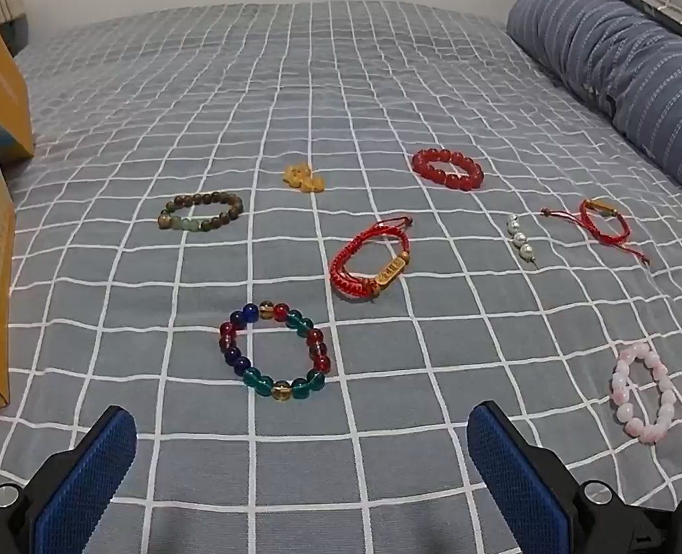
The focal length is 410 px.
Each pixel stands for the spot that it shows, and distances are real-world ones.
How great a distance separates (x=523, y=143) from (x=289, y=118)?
304 millimetres

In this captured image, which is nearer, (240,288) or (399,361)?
(399,361)

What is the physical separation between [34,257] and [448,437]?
327 millimetres

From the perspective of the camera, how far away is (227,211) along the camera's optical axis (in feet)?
1.02

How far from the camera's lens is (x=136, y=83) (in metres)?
0.63

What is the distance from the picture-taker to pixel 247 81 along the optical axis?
23.73 inches

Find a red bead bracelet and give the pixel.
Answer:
(448, 168)

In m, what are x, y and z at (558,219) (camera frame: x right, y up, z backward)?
(0.207, 0.056, -0.349)

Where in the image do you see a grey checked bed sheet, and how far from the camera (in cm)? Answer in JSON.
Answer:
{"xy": [304, 528], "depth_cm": 15.2}

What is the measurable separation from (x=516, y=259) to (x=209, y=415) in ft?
0.81

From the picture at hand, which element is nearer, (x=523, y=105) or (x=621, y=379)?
(x=621, y=379)

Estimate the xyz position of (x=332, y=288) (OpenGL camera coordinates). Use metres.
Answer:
(-0.006, -0.007, -0.262)

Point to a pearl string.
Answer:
[523,242]

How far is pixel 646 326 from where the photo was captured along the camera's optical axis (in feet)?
0.86

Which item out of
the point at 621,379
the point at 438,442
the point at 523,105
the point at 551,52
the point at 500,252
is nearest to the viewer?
the point at 438,442

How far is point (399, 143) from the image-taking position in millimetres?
439

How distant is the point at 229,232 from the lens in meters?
0.29

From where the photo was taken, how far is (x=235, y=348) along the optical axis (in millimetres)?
223

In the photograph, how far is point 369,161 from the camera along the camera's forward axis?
15.64 inches

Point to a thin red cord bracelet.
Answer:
(602, 221)

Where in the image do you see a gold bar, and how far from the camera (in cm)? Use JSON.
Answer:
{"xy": [393, 270], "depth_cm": 27.2}

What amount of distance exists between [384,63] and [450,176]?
18.99 inches

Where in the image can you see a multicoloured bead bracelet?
(275, 354)
